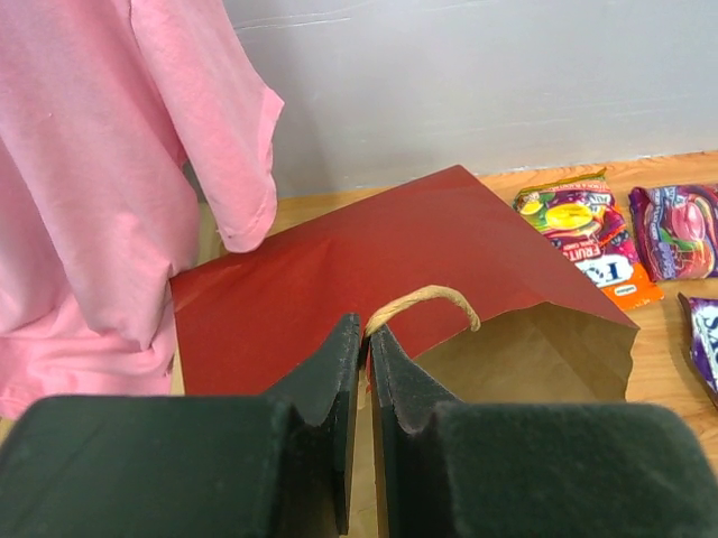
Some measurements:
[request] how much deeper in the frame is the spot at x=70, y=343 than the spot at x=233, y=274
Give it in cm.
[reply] Approximately 6.6 centimetres.
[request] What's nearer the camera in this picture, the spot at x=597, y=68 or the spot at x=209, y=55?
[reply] Going with the spot at x=209, y=55.
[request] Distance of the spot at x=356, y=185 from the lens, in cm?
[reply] It's about 57.8 centimetres away.
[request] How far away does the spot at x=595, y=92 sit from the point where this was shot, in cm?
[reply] I'd say 47.7 centimetres.
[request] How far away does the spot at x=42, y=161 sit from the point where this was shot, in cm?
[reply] 28.5 centimetres from the camera.
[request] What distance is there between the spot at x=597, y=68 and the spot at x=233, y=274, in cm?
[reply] It comes to 42.3 centimetres.
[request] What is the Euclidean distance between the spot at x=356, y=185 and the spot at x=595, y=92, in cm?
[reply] Around 29.6 centimetres.
